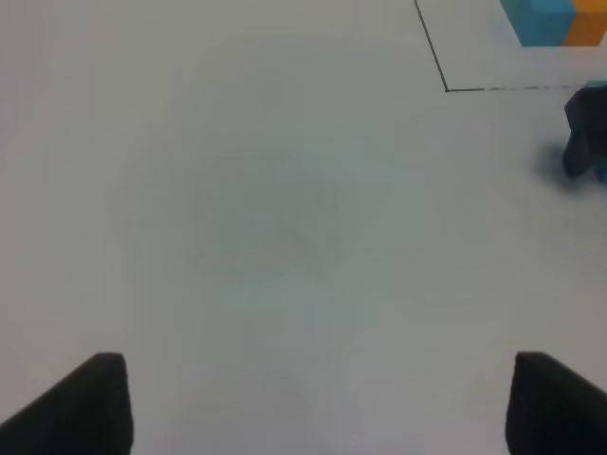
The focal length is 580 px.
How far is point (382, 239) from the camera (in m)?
0.414
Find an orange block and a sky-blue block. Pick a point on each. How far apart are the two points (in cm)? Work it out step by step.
Orange block: pixel (589, 27), depth ≈ 54.1 cm
Sky-blue block: pixel (542, 23), depth ≈ 53.8 cm
Offset across the image ≈ 4.5 cm
Depth offset = 54.1 − 53.8 = 0.3 cm
Straight-line distance = √(offset across the image² + depth offset²) = √(4.5² + 0.3²) = 4.5 cm
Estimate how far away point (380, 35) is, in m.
0.552
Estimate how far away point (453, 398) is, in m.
0.348
